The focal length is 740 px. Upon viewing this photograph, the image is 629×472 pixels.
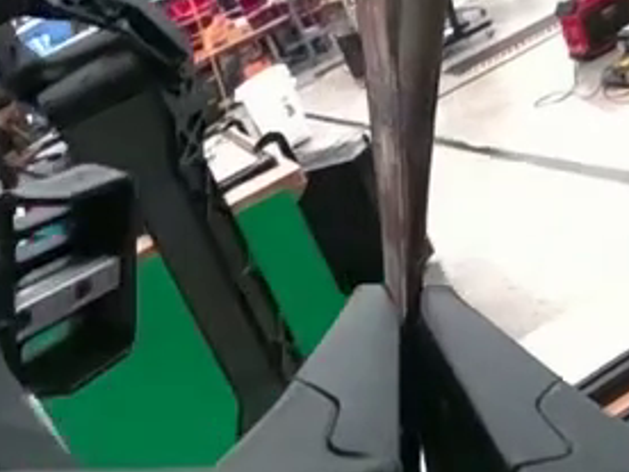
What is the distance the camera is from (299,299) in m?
1.79

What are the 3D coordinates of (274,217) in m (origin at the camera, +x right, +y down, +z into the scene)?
(-0.092, -0.044, 1.749)

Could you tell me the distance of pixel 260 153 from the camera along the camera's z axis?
1.97m

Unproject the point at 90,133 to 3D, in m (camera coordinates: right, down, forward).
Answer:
(-0.121, -0.056, 0.404)

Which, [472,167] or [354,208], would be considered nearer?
[354,208]

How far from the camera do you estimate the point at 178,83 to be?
41.0 cm

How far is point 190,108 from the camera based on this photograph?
418 mm

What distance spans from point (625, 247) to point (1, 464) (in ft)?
8.28

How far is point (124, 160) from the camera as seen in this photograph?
0.41 m

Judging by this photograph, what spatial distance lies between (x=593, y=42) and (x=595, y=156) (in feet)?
4.53

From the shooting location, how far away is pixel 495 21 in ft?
16.78

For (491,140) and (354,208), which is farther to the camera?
(491,140)

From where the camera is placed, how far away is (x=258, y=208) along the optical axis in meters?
1.73

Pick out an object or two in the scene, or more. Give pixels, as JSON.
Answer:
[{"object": "dark spoon", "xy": [399, 26]}]

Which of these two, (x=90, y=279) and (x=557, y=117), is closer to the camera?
(x=90, y=279)

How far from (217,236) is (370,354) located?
35.4cm

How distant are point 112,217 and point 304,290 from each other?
62.45 inches

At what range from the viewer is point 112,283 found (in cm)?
20.8
